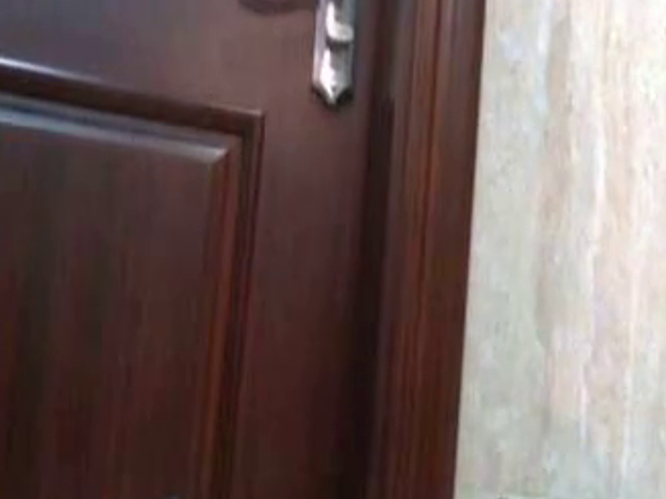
**Question:** What's the camera depth reading for the spot at pixel [174, 328]?
(1) 0.661 meters
(2) 3.897 meters
(3) 1.194 meters
(4) 2.157 meters
**Answer:** (1)

**Question:** Need depth of the spot at pixel [35, 180] from the camera.
(1) 0.409 meters
(2) 0.648 meters
**Answer:** (2)

**Question:** Less than 0.3 meters from the camera: is that where the spot at pixel [557, 438] is?
(1) Yes
(2) No
**Answer:** (2)

